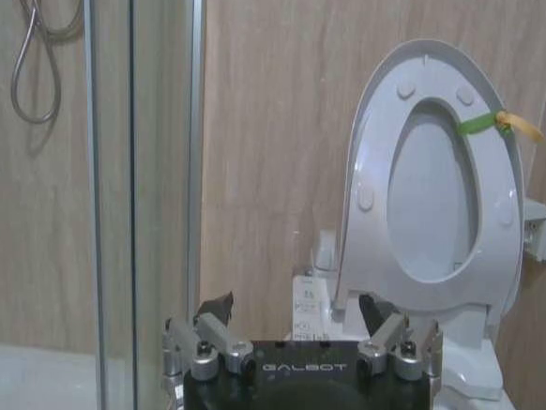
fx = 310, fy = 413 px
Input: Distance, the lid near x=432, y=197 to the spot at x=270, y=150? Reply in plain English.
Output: Around 492 millimetres, point to point.
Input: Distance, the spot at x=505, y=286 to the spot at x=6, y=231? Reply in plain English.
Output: Around 1433 millimetres, point to point.
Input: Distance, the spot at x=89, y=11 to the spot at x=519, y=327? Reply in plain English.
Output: Around 1351 millimetres, point to point.
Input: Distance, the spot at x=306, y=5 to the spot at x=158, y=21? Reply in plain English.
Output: Around 427 millimetres, point to point.
